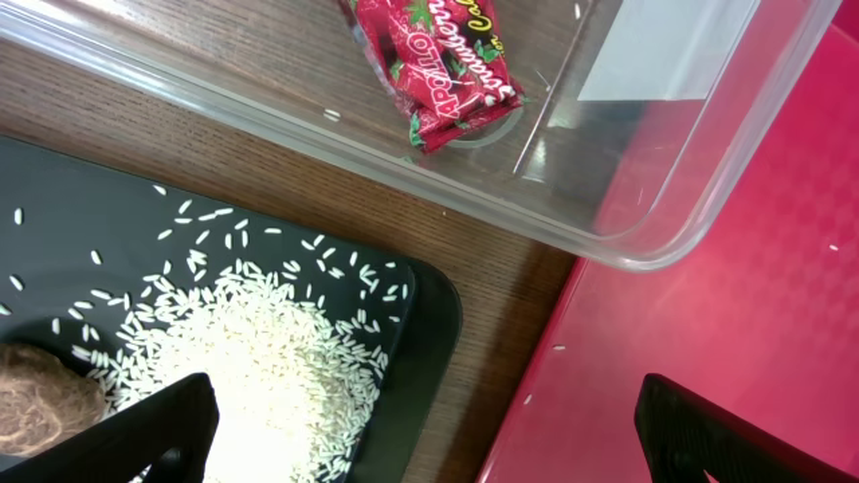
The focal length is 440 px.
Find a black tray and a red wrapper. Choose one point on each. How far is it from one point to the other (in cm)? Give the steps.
Black tray: pixel (97, 208), depth ~ 16.4 cm
Red wrapper: pixel (434, 51), depth ~ 15.0 cm
Offset across the image ~ 13.9 cm
Depth offset = 16.4 - 15.0 = 1.4 cm
Distance = sqrt(offset across the image**2 + depth offset**2) = sqrt(13.9**2 + 1.4**2) = 14.0 cm
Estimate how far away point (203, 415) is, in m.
0.09
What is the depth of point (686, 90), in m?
0.12
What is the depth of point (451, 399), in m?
0.22
